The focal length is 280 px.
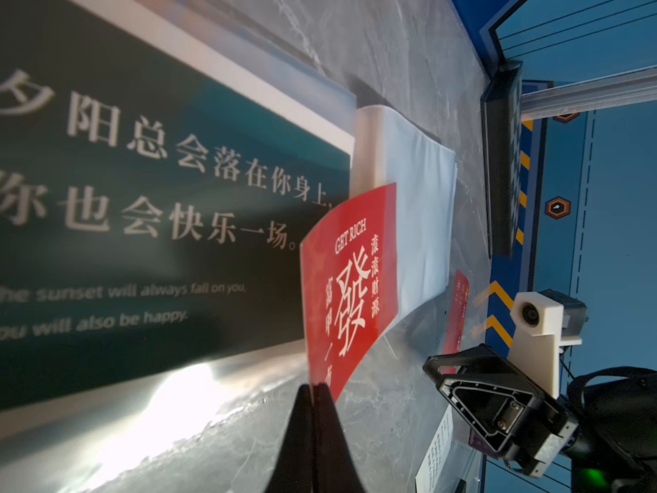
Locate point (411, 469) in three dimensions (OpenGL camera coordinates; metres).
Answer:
(0.098, -0.249, -0.338)

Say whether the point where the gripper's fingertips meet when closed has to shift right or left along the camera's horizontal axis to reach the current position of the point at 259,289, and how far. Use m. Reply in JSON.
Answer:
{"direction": "left", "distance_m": 0.024}

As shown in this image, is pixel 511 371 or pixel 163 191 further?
pixel 511 371

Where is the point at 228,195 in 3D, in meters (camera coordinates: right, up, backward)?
(-0.036, 0.017, -0.098)

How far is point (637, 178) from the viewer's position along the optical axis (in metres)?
0.568

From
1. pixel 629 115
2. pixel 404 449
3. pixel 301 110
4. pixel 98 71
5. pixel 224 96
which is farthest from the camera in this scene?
pixel 629 115

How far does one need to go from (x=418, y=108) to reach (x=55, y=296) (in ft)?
0.951

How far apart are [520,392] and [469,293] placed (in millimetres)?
247

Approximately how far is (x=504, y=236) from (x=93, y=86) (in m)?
0.655

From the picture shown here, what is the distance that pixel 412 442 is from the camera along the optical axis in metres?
0.333

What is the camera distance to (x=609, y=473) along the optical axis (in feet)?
0.932

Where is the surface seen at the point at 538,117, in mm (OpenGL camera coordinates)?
(477, 275, -648)

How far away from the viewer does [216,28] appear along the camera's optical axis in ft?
0.321

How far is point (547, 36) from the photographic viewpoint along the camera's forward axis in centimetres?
44.8

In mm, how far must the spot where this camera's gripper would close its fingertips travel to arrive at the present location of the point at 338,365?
47

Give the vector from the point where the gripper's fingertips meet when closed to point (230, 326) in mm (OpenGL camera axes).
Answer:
(-33, 21, -7)

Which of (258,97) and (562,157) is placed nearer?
(258,97)

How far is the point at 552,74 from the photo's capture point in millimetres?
562

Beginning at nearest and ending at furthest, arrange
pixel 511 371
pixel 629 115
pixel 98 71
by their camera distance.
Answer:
pixel 98 71 < pixel 511 371 < pixel 629 115

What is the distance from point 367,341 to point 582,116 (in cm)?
75.0

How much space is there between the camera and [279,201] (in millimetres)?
116

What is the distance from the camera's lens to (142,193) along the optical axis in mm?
77

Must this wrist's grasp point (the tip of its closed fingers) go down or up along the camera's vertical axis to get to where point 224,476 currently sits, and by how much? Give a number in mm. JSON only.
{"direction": "down", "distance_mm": 54}

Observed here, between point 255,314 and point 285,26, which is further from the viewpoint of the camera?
point 285,26

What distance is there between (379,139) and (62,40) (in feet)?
0.479

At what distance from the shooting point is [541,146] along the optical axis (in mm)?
658

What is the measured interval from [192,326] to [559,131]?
82.6 cm
